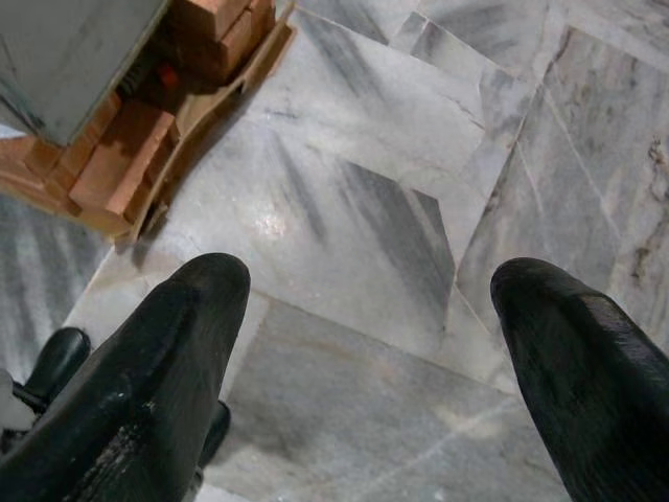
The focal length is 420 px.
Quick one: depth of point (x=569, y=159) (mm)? Depth: 953mm.
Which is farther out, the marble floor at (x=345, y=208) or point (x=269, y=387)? The marble floor at (x=345, y=208).
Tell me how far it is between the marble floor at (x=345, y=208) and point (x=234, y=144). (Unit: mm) Approximately 248mm.
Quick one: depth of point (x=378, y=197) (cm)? That's 84cm.
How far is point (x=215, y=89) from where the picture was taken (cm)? Point (x=215, y=89) sits about 83cm away.
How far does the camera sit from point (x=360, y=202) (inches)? It's about 33in away.
